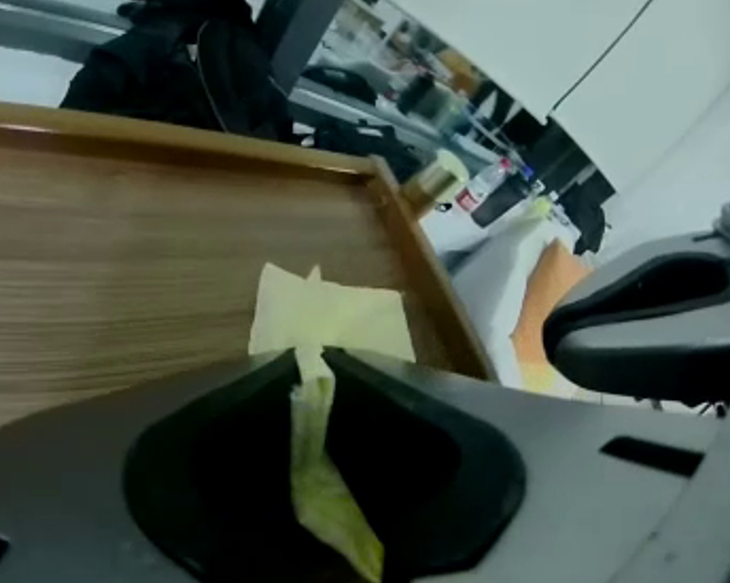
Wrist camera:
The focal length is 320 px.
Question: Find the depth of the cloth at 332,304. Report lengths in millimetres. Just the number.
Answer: 134

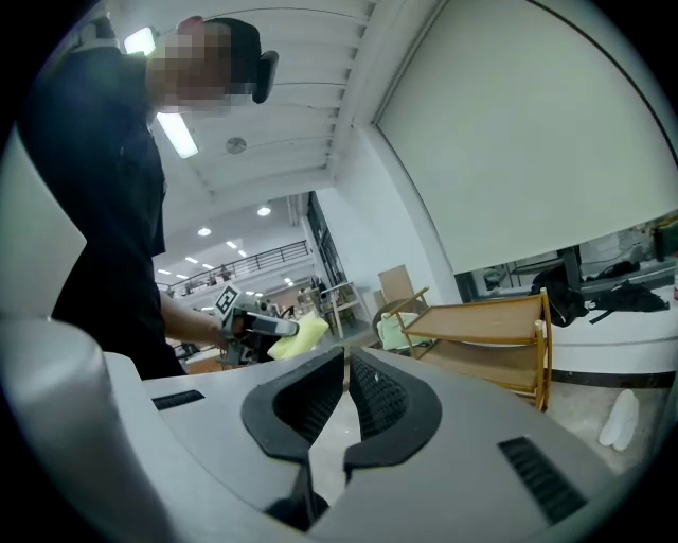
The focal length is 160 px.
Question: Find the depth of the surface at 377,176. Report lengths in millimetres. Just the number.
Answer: 1469

